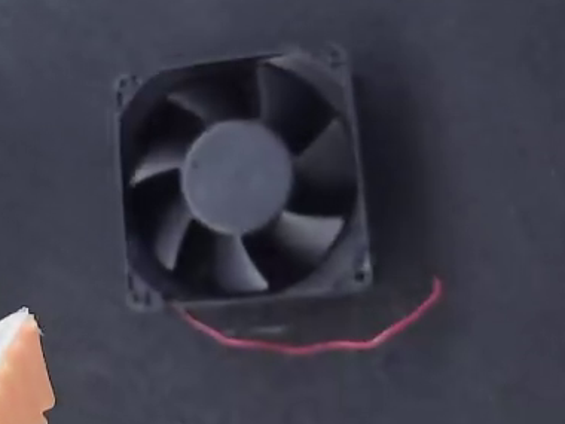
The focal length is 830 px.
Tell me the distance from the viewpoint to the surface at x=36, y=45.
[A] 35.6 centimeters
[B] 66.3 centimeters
A
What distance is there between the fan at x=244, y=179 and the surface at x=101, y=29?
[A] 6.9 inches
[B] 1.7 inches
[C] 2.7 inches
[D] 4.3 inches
D
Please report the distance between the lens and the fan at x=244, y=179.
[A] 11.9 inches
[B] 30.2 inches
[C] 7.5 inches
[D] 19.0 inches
A
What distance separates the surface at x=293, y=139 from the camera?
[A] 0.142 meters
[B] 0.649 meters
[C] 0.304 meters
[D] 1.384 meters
C
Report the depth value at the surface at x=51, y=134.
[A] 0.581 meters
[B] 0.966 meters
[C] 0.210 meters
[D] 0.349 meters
D
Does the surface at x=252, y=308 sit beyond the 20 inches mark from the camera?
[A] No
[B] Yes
A
